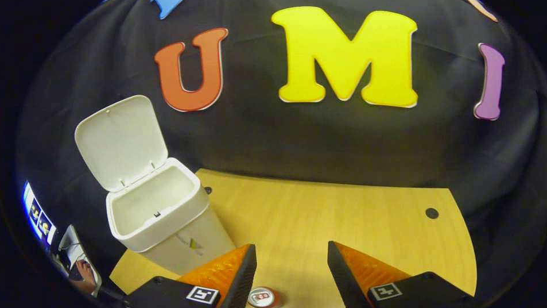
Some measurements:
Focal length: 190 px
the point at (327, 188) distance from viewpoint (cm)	62
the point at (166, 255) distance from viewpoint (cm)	24
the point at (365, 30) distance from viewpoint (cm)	31
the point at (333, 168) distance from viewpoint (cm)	58
